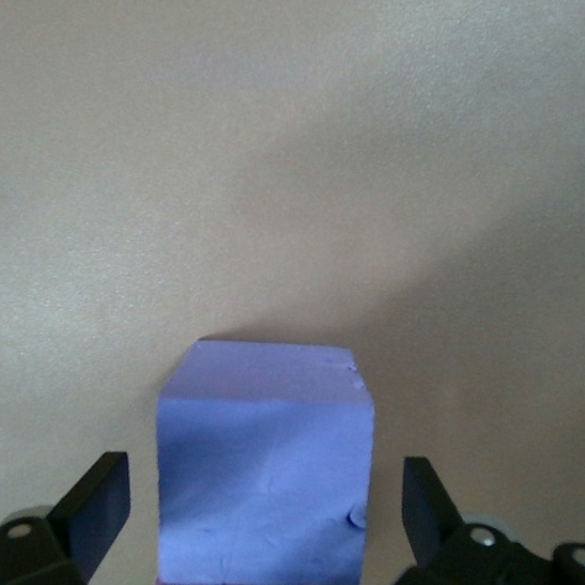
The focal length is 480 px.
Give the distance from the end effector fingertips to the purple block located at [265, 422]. Looks like 1.8 inches.
